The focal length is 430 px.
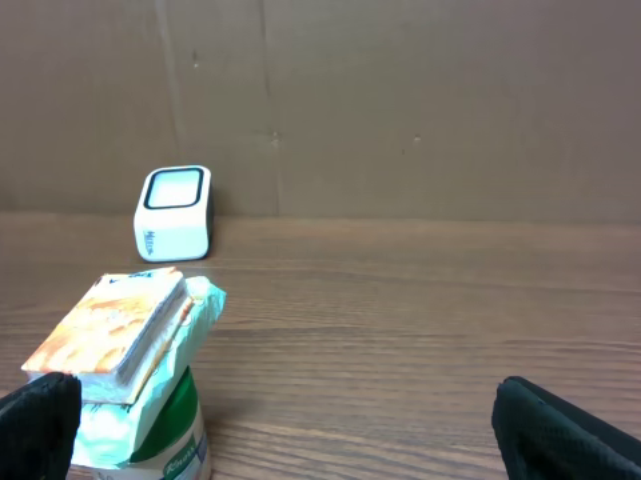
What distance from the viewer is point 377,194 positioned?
611 millimetres

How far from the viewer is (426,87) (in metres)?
0.537

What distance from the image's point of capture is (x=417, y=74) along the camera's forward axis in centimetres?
53.2

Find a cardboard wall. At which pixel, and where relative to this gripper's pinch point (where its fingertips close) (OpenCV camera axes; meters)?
[401,92], offset (0.106, -0.218, 0.450)

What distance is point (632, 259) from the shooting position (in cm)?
49.6

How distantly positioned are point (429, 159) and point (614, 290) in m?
0.251

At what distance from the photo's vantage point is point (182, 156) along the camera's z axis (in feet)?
2.081

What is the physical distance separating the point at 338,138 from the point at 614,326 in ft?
1.203

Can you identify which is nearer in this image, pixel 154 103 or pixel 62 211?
pixel 154 103

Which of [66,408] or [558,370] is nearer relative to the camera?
[66,408]

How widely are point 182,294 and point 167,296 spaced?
0.054 feet

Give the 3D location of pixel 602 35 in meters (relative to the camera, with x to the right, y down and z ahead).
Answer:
(0.304, -0.222, 0.486)

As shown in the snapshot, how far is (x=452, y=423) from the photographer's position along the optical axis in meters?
0.305

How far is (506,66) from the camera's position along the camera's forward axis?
0.513 metres

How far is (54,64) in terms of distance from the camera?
60.0 cm

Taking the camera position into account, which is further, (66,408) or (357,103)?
(357,103)

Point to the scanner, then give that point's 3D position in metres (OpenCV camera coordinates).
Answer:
(175,211), at (-0.177, -0.035, 0.517)

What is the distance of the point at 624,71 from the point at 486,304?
0.313 meters

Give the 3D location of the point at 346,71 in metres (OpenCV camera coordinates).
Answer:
(0.032, -0.211, 0.543)
